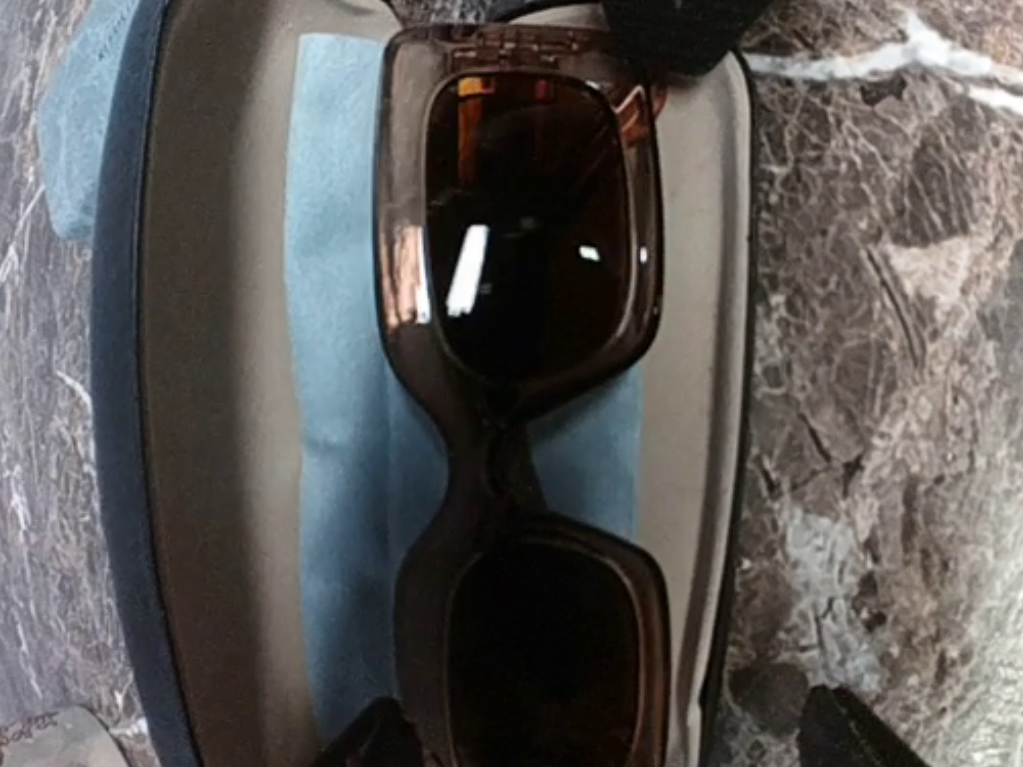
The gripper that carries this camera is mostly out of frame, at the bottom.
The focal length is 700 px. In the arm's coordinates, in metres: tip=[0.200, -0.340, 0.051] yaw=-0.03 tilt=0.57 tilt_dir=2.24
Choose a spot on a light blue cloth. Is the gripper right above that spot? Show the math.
Light blue cloth: pixel (375, 459)
Spot straight below the gripper: (636, 701)
Error right in the image ~ -0.038 m
Error up in the image ~ 0.039 m
Image right, in the arm's axes = (cos(yaw), sin(yaw)) = (cos(-0.03), sin(-0.03)) = (1.000, -0.030)
Image up, in the arm's axes = (-sin(yaw), cos(yaw)) = (0.030, 1.000)
Move = error right * image right + error up * image up = -0.038 * (1.000, -0.030) + 0.039 * (0.030, 1.000) = (-0.037, 0.040) m
Goal = tip + move = (0.200, -0.340) + (-0.037, 0.040) = (0.163, -0.300) m
Length of the move = sqrt((-0.037)**2 + 0.040**2) = 0.054 m
Lined up (within 0.02 m)? 0.054 >= 0.02, so no
